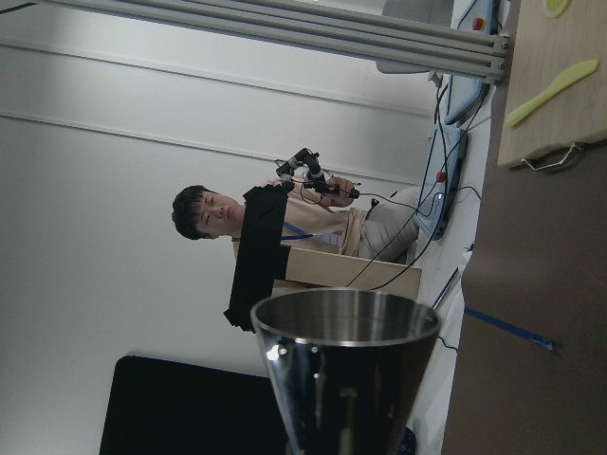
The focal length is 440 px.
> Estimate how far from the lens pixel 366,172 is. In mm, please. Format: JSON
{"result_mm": 2646}
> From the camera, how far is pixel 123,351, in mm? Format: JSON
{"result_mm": 2535}
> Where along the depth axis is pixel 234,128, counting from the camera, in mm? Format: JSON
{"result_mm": 2630}
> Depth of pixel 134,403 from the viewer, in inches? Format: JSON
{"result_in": 97.7}
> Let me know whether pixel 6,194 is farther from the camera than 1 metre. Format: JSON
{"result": true}
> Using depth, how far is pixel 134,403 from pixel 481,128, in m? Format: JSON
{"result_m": 2.340}
